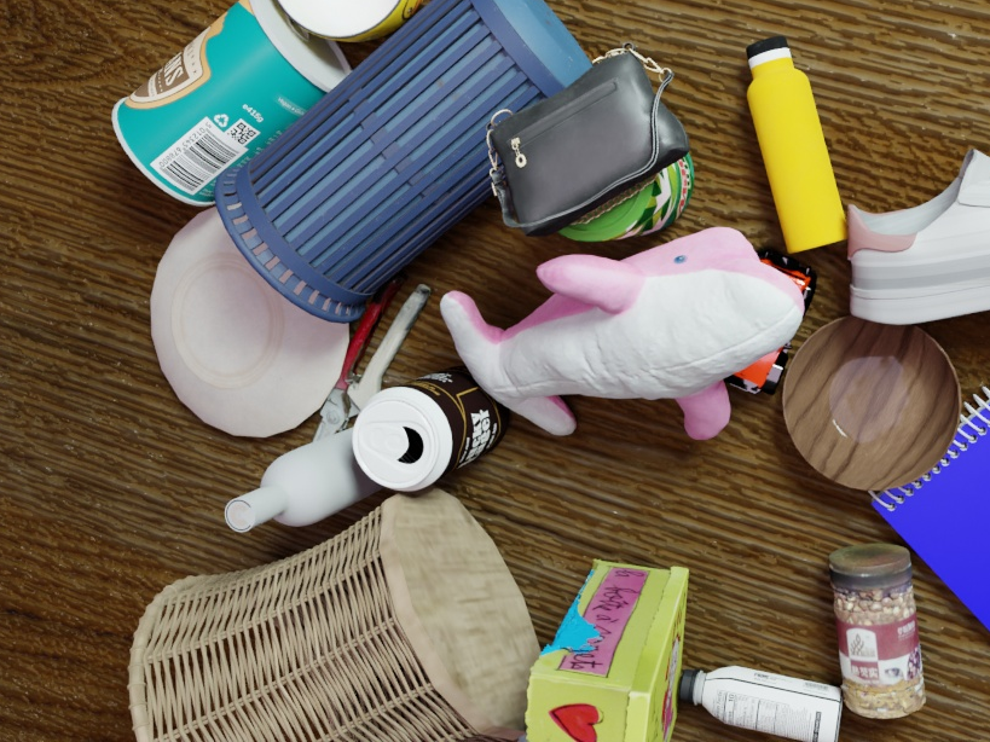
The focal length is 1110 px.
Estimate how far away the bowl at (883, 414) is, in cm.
75.9
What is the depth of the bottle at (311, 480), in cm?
78.1
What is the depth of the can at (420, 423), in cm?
79.3
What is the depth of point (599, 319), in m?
0.686
